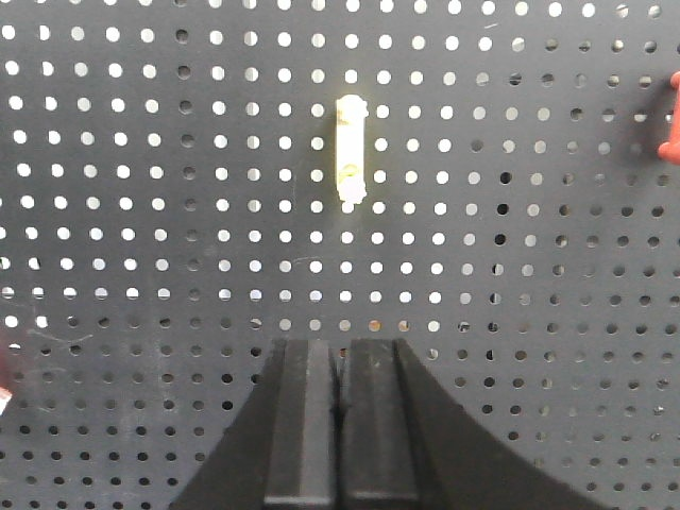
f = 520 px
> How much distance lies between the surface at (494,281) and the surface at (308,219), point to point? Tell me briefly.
I get 10.4 cm.
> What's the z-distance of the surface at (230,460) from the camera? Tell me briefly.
Close to 7.3 cm.
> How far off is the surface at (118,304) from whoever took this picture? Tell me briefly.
About 28.2 cm from the camera.
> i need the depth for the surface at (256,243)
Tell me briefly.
It's about 27.5 cm away.
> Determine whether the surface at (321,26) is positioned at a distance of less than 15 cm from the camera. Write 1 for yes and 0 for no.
0
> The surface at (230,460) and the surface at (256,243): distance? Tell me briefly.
Around 20.5 cm, point to point.
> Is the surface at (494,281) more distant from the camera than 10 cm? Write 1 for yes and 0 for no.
1
